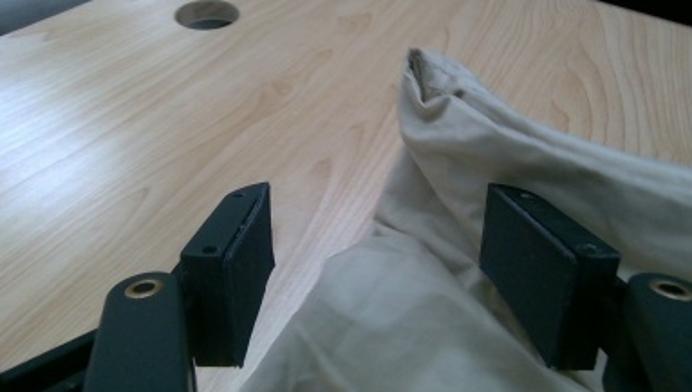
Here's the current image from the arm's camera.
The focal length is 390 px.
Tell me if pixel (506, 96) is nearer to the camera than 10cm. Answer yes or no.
no
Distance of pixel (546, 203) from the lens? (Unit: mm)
91mm
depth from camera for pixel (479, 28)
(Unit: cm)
32.3cm
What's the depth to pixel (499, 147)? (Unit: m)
0.099m
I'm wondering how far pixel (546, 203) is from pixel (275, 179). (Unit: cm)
13.8cm
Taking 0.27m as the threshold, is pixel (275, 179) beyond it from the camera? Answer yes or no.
no
